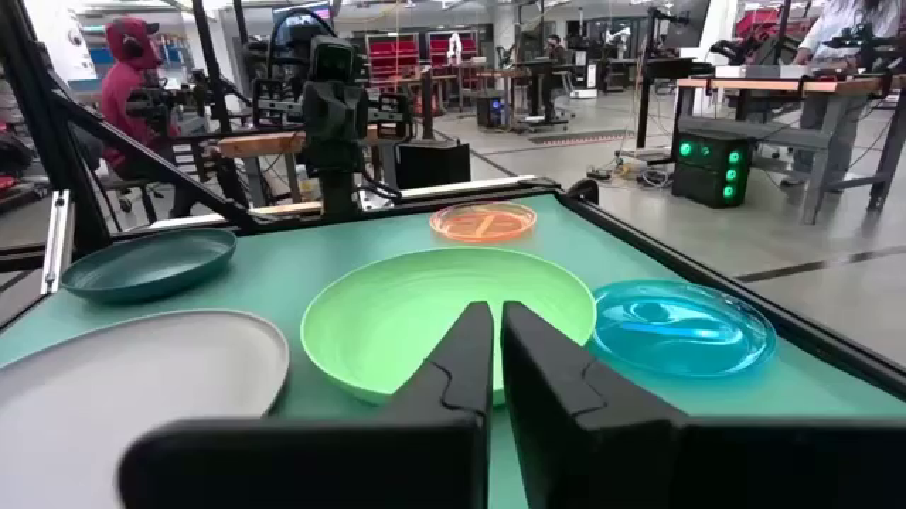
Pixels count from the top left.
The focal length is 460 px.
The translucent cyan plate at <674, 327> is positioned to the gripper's right.
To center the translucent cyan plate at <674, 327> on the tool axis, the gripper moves 182 millimetres to the right and 144 millimetres down.
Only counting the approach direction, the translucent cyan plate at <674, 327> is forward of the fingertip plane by 259 millimetres.
